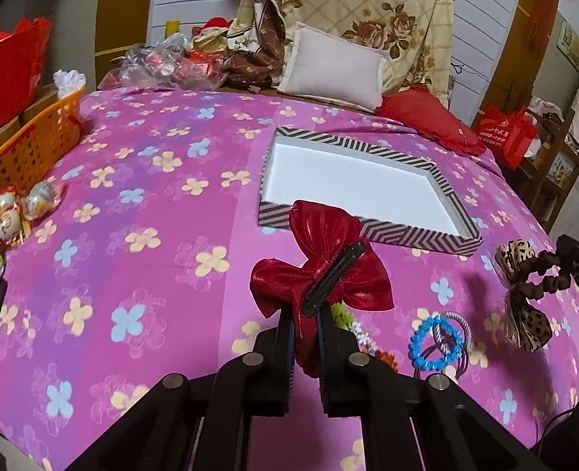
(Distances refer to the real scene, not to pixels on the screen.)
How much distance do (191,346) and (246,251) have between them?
0.388ft

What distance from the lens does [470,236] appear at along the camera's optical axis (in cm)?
33.8

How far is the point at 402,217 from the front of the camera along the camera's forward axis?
36.6cm

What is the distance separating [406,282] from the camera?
27.9 centimetres

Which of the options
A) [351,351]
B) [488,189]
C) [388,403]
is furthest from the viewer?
[488,189]

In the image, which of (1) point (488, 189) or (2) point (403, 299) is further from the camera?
(1) point (488, 189)

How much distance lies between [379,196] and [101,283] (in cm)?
39.8

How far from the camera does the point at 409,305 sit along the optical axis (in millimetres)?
255

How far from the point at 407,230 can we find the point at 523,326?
0.18m

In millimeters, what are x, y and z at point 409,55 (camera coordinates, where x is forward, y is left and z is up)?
(822, -496, 777)

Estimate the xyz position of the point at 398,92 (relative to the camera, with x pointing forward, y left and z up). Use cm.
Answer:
(85.2, -42.2, 57.2)

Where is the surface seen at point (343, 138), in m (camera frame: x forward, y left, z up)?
(0.446, -0.097, 0.178)

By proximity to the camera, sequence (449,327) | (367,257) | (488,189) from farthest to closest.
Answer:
(488,189)
(449,327)
(367,257)

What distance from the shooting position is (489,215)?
45.0 cm

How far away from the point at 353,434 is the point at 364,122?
626mm

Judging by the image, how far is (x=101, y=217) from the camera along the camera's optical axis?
27.1 cm

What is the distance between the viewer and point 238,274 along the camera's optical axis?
0.829 feet

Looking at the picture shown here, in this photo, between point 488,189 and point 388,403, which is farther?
point 488,189

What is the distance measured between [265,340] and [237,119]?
536 mm

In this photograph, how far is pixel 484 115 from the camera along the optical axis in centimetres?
104.6

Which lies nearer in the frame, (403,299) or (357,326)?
(357,326)

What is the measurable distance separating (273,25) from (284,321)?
106.3 centimetres

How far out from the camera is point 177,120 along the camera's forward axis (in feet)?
1.60
